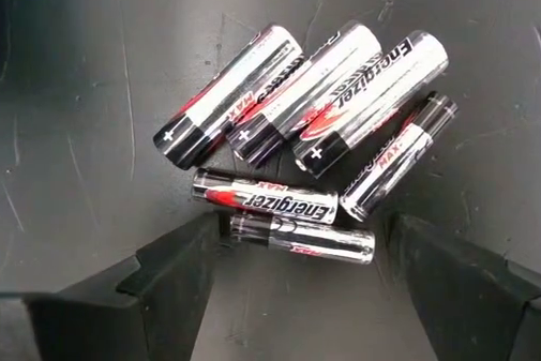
**Question:** If a pointer moved straight across the picture from right to left, would it pass the dark battery at pixel (391, 164) before the silver battery at pixel (257, 71)?
**Answer:** Yes

**Question:** If you widened the canvas to add room next to the silver battery at pixel (257, 71) on the side away from the dark battery at pixel (391, 164), which edge would you extend, left or right?
**Answer:** Left

